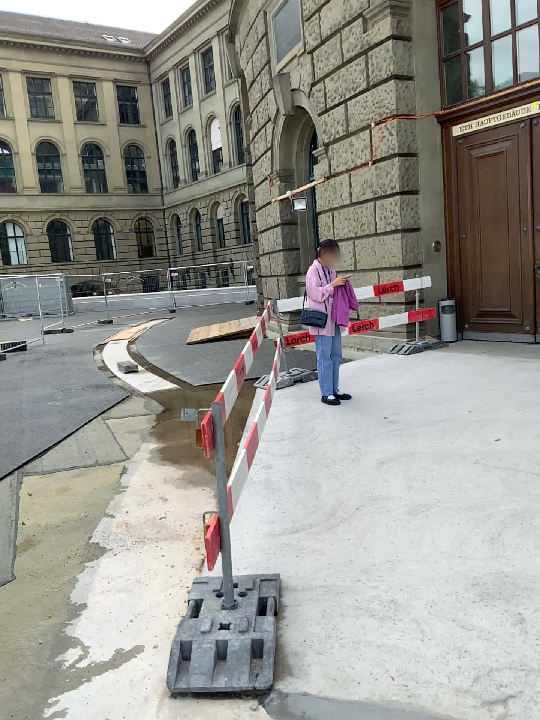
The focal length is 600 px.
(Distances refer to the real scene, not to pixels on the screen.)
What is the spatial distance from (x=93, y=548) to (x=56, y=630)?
2.61 ft

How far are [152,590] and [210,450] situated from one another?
103cm

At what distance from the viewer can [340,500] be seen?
12.2 ft

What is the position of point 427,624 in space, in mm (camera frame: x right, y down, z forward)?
(644, 1097, 2465)

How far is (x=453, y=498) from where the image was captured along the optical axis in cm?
361

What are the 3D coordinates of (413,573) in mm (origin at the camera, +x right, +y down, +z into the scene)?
(676, 1025, 2844)

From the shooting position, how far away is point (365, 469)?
4180mm

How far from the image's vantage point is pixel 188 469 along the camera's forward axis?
192 inches

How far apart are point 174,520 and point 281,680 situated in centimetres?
178

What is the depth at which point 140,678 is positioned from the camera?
2.32 metres

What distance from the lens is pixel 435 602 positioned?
8.57ft

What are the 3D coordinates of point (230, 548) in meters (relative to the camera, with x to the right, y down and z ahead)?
(-0.21, 0.99, 3.11)

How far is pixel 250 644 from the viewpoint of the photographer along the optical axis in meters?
2.29

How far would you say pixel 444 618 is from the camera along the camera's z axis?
8.18ft

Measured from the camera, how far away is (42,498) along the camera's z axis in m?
4.64
